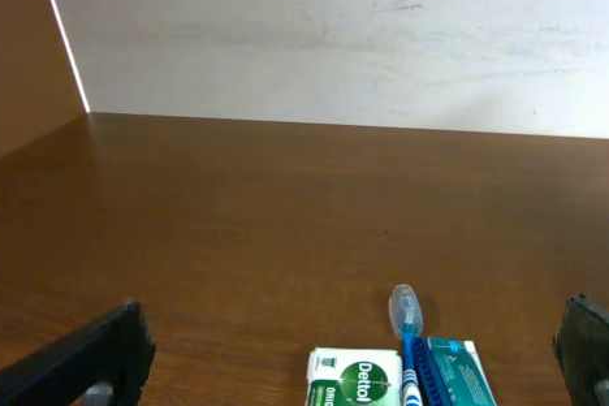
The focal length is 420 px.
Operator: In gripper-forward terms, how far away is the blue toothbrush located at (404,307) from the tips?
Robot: roughly 153 millimetres
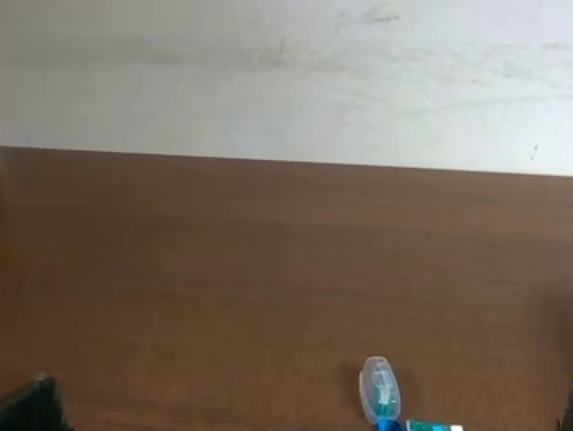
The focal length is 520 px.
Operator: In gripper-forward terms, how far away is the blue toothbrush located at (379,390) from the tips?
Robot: roughly 150 millimetres
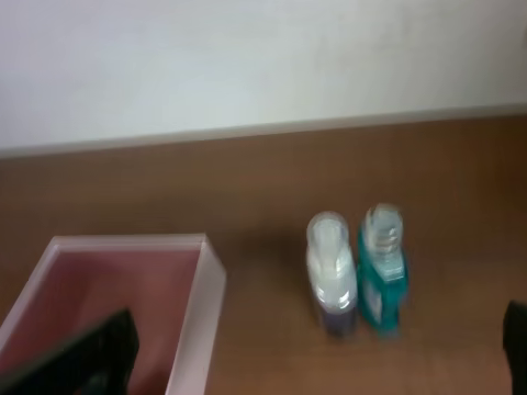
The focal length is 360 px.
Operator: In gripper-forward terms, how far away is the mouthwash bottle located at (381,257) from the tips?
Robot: roughly 190 millimetres
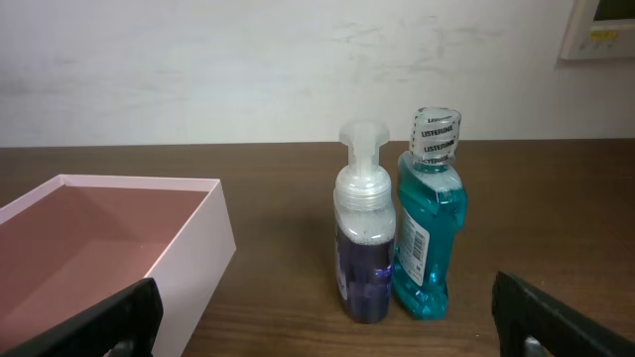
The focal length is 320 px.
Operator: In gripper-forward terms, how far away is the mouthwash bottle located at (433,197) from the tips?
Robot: roughly 120 millimetres
